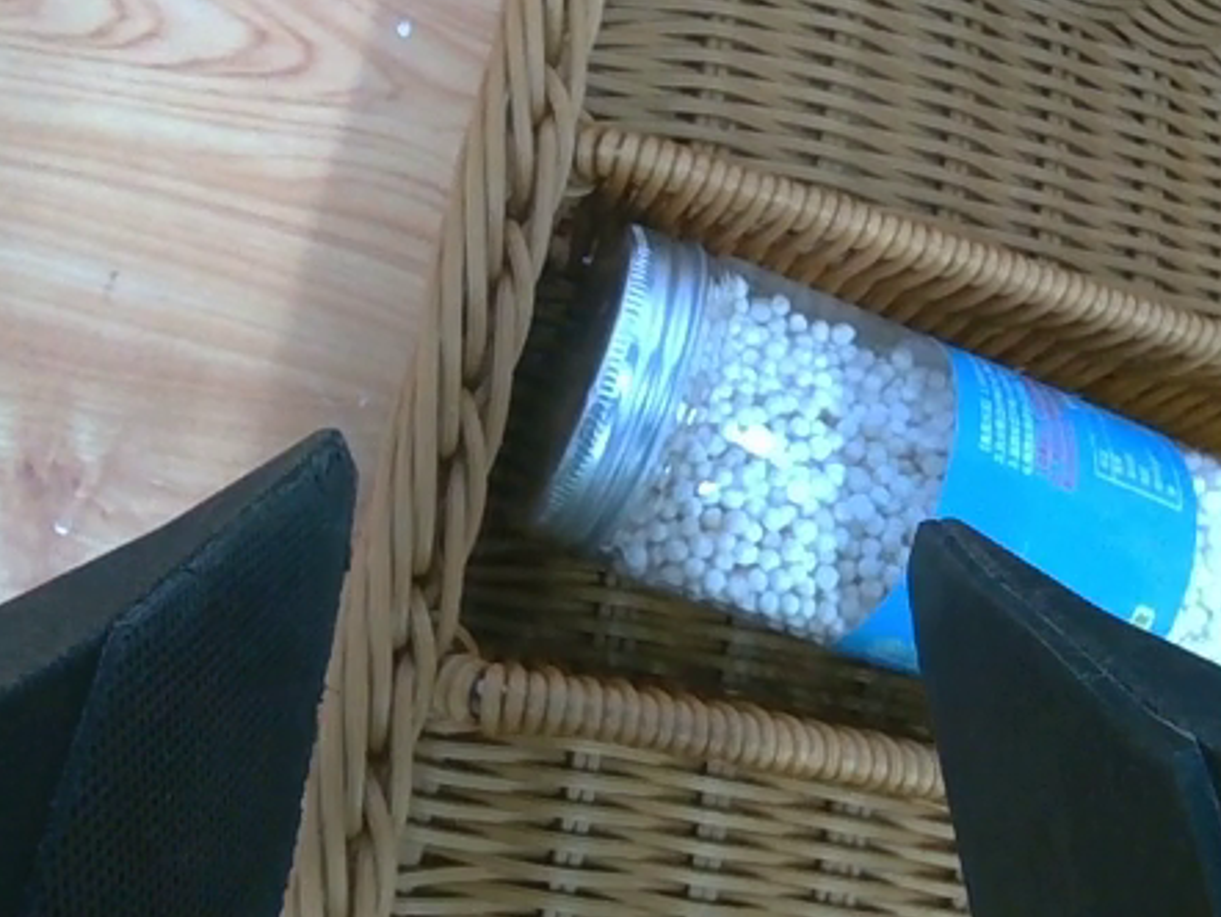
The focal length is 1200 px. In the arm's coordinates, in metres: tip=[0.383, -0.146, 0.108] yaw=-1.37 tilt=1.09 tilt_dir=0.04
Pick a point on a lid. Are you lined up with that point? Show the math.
Lid: pixel (620, 404)
Where the gripper would land if lowered vertically: (558, 553)
Gap right in the image ≈ 0.006 m
Gap up in the image ≈ 0.022 m
Image right, in the arm's axes = (cos(yaw), sin(yaw)) = (cos(-1.37), sin(-1.37)) = (0.199, -0.980)
Image up, in the arm's axes = (-sin(yaw), cos(yaw)) = (0.980, 0.199)
Move = gap right × image right + gap up × image up = 0.006 × (0.199, -0.980) + 0.022 × (0.980, 0.199) = (0.023, -0.002) m
Target = tip + move = (0.383, -0.146) + (0.023, -0.002) = (0.406, -0.148) m
Length of the move = √(0.023² + (-0.002)²) = 0.023 m
Lined up (within 0.02 m)? 0.023 ≥ 0.02, so no
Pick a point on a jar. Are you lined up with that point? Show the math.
Jar: pixel (774, 429)
Where the gripper would land if lowered vertically: (558, 553)
Gap right in the image ≈ 0.031 m
Gap up in the image ≈ 0.020 m
Image right, in the arm's axes = (cos(yaw), sin(yaw)) = (cos(-1.37), sin(-1.37)) = (0.199, -0.980)
Image up, in the arm's axes = (-sin(yaw), cos(yaw)) = (0.980, 0.199)
Move = gap right × image right + gap up × image up = 0.031 × (0.199, -0.980) + 0.020 × (0.980, 0.199) = (0.026, -0.026) m
Target = tip + move = (0.383, -0.146) + (0.026, -0.026) = (0.409, -0.172) m
Length of the move = √(0.026² + (-0.026)²) = 0.037 m
Lined up (within 0.02 m)? 0.037 ≥ 0.02, so no
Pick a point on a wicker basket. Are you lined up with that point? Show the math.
Wicker basket: pixel (962, 37)
Where the gripper would land if lowered vertically: (558, 553)
Gap right in the image ≈ 0.098 m
Gap up in the image ≈ 0.123 m
Image right, in the arm's axes = (cos(yaw), sin(yaw)) = (cos(-1.37), sin(-1.37)) = (0.199, -0.980)
Image up, in the arm's axes = (-sin(yaw), cos(yaw)) = (0.980, 0.199)
Move = gap right × image right + gap up × image up = 0.098 × (0.199, -0.980) + 0.123 × (0.980, 0.199) = (0.140, -0.072) m
Target = tip + move = (0.383, -0.146) + (0.140, -0.072) = (0.523, -0.218) m
Length of the move = √(0.140² + (-0.072)²) = 0.157 m
Lined up (within 0.02 m)? 0.157 ≥ 0.02, so no
